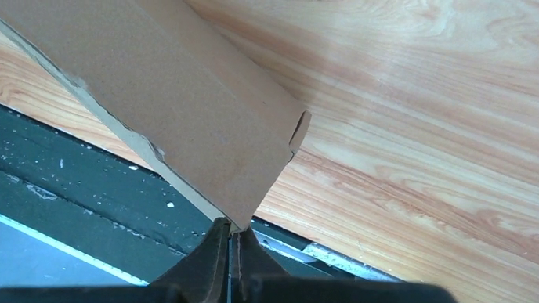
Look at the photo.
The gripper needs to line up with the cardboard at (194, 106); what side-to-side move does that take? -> left by 0.8 cm
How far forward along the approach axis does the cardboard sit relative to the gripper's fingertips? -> 2.7 cm
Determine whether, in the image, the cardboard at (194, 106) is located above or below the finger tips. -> above
